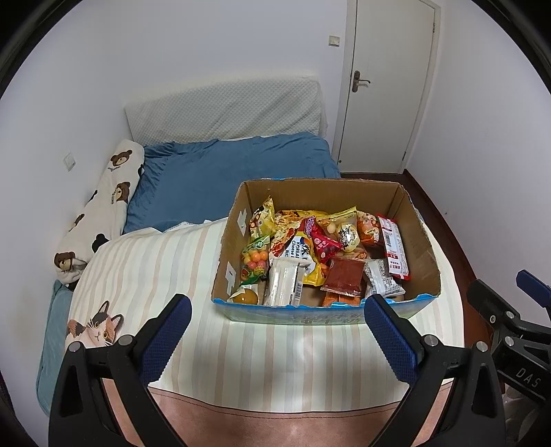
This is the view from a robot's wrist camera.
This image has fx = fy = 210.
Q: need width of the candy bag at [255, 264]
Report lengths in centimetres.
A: around 4.9 centimetres
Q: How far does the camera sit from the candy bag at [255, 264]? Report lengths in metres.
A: around 0.364 metres
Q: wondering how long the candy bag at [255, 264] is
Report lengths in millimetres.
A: around 77 millimetres
